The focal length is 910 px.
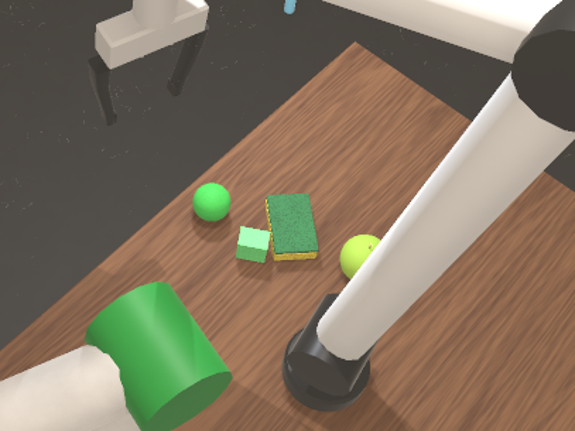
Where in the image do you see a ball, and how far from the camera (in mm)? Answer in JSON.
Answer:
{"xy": [211, 202], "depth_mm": 1316}

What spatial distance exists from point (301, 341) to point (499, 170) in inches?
19.04

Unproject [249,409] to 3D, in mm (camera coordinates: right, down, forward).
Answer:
(-51, 258, 1218)

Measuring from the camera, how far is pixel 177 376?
31.13 inches

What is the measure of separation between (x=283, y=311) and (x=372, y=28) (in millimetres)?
1356

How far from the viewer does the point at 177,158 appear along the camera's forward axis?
217.4 centimetres

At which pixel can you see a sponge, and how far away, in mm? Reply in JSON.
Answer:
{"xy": [291, 226], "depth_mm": 1343}

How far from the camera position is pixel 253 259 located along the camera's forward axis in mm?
1330

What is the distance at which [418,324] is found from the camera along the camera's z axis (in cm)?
131.8

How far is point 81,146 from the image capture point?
215.8 cm

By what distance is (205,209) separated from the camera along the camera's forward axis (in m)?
1.319

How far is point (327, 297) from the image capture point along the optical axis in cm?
118.9

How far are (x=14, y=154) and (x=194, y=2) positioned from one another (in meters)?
1.369

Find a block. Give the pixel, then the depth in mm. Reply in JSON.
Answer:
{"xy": [253, 245], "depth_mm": 1303}

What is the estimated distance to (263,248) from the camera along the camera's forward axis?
1303mm

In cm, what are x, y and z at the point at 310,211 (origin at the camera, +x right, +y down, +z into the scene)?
(3.3, -0.6, 136.1)
